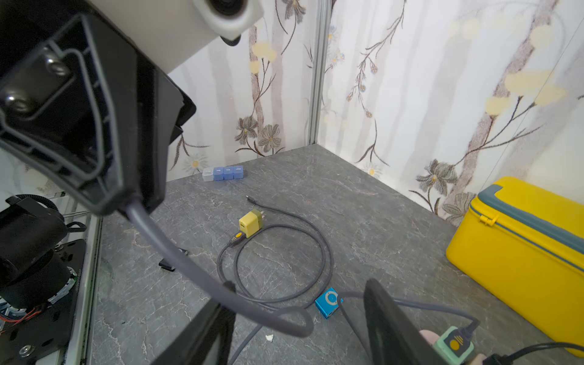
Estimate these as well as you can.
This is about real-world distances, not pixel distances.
The point at 323,330 lies at a distance from the point at 338,286 of about 7.8 centimetres.
Seen from the camera, the point at 323,330 lies at a depth of 31.6 centimetres.
Between the point at 123,60 and the point at 255,55, the one lying at greater depth is the point at 255,55.
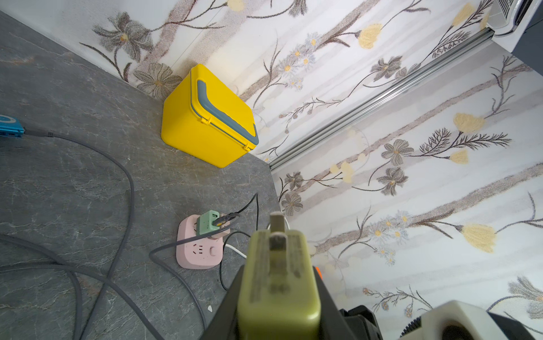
The point at 119,318 lies at a distance from the point at 313,205 of about 71.9 centimetres.
Seen from the camera, the point at 313,205 lies at a depth of 87.0 centimetres.
Between the point at 303,32 and the point at 80,315, the one lying at greater depth is the point at 303,32.
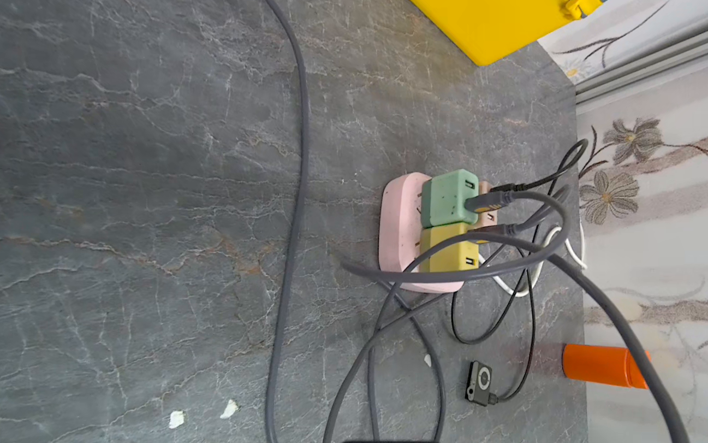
The point at 462,152 lies at a distance from the point at 196,423 of about 37.0 centimetres.
Seen from the camera, the point at 90,283 lies at a depth of 20.2 centimetres.
